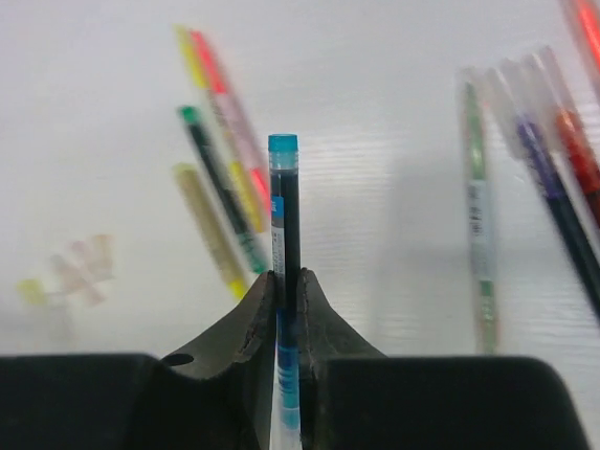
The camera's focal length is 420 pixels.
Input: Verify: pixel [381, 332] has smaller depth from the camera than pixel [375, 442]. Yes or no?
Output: No.
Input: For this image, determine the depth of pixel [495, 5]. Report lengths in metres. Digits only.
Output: 0.180
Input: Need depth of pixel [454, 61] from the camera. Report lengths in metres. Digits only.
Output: 0.189
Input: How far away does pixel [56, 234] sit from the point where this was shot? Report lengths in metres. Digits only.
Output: 0.308
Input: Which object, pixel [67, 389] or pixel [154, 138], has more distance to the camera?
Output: pixel [154, 138]
